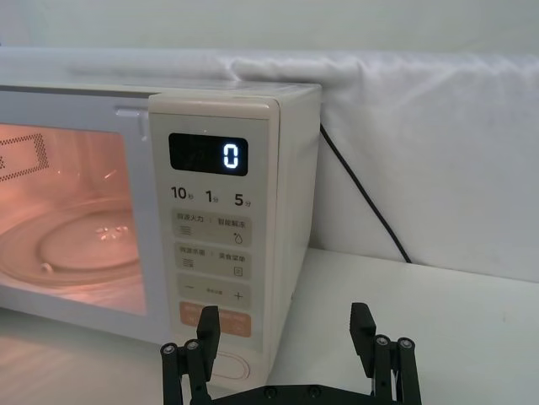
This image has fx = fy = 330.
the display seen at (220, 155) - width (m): 0.023
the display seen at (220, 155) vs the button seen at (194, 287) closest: display
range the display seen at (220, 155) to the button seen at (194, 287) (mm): 105
